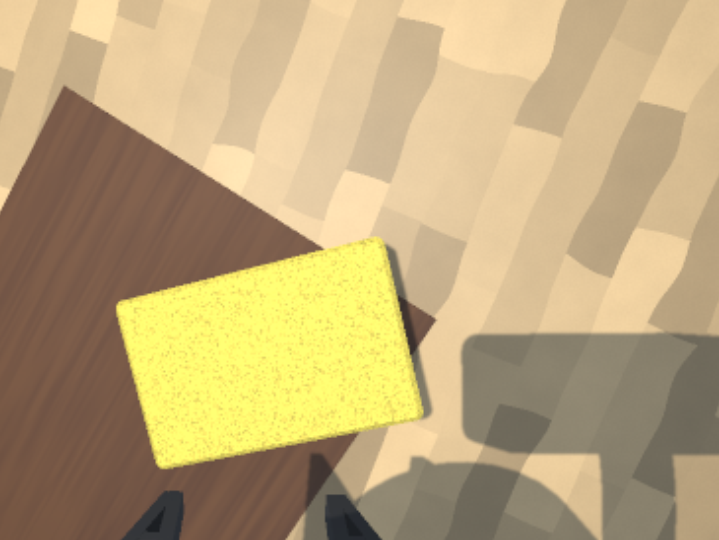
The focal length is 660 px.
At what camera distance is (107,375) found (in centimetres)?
30.0

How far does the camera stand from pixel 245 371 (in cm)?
26.1

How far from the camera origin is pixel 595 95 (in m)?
0.29

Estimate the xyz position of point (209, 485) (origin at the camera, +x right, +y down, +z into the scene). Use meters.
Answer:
(-0.071, 0.103, 0.300)

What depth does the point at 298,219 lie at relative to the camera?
0.30m

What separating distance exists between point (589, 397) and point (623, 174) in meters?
0.09

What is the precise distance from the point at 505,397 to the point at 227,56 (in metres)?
0.19

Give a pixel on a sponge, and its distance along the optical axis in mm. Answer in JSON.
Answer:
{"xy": [270, 355], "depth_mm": 261}

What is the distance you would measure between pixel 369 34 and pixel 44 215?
0.17 m

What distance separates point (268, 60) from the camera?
29.6cm

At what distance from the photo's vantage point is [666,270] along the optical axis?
293 millimetres

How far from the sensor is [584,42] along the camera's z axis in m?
0.29

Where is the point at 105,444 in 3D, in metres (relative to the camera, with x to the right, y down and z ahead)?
(-0.124, 0.085, 0.301)

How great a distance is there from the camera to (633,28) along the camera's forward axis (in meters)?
0.29
